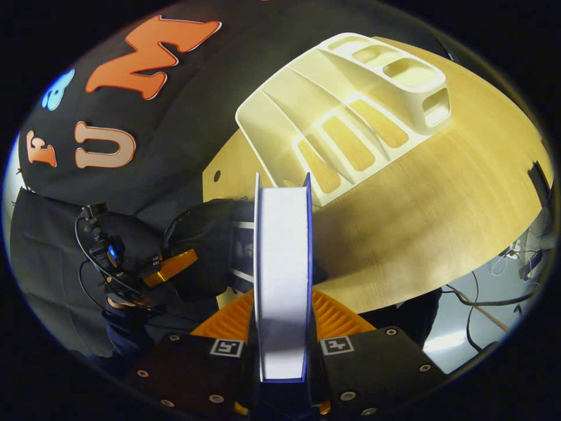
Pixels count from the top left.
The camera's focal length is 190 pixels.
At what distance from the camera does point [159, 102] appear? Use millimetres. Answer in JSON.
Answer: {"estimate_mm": 406}
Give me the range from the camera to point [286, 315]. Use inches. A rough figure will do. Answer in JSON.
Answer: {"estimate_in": 4}
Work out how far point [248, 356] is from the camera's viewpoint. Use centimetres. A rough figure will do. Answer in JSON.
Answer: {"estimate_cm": 6}
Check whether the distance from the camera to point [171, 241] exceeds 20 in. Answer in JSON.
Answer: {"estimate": false}
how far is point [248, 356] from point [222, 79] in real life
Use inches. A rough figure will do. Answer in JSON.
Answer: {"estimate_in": 26}
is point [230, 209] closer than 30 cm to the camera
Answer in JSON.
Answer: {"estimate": false}
